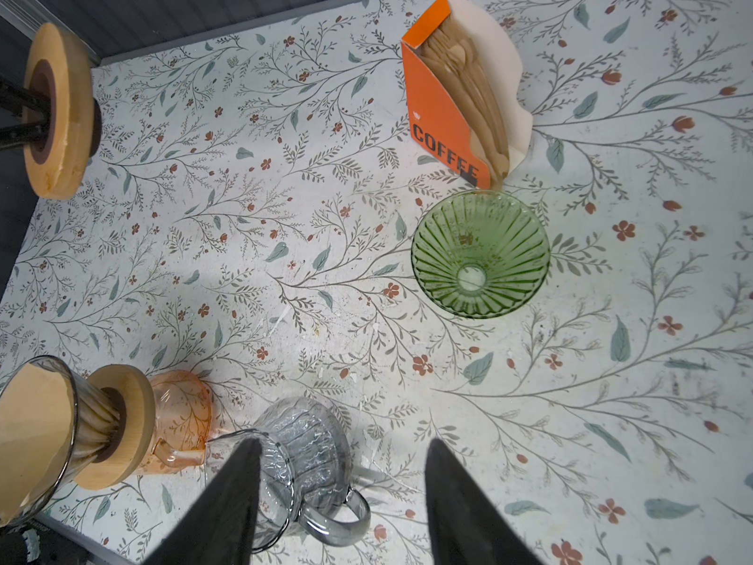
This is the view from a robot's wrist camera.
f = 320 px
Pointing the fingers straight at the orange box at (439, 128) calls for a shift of 96 millimetres to the right and 69 millimetres up.
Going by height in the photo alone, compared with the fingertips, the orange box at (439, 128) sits higher.
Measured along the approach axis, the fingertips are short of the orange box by 268 millimetres.
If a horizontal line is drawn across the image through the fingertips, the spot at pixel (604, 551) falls below it.
